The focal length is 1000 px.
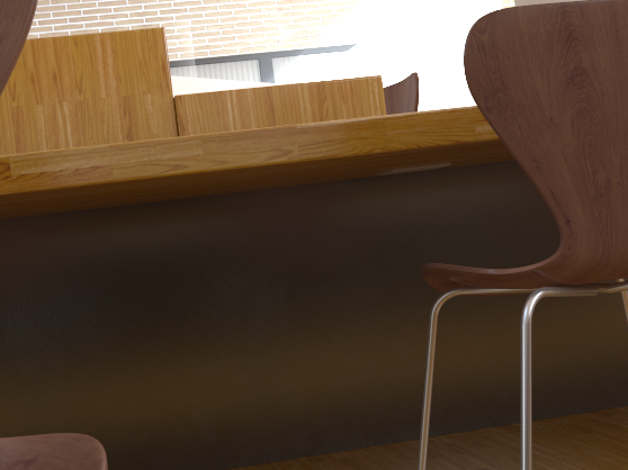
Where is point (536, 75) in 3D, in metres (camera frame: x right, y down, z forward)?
(0.25, -0.18, 1.17)

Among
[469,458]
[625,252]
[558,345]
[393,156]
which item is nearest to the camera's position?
[625,252]

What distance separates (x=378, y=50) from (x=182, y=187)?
571 centimetres

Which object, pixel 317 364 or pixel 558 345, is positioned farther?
pixel 558 345

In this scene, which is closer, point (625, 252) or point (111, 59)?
point (625, 252)

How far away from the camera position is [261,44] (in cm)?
689

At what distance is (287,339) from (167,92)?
2.05 feet

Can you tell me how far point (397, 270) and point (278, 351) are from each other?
0.99 ft

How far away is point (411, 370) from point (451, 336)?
11 centimetres

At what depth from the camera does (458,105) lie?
275 inches

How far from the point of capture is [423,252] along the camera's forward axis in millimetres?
2118

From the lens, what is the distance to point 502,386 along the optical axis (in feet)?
7.07

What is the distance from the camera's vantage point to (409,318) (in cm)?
211

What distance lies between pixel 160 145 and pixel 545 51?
1.56 ft

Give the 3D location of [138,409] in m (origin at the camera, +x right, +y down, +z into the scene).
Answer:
(-0.35, 0.35, 1.96)

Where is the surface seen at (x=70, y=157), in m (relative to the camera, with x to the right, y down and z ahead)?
(-0.31, -0.10, 1.23)

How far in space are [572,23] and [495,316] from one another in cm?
107

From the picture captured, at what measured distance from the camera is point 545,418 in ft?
7.15

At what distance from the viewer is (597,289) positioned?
4.30 ft

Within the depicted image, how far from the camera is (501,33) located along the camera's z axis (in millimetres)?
1164

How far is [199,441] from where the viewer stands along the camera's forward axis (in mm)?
1993

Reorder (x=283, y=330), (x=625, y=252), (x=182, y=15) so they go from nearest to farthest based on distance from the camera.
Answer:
(x=625, y=252) < (x=283, y=330) < (x=182, y=15)

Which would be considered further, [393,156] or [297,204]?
[297,204]
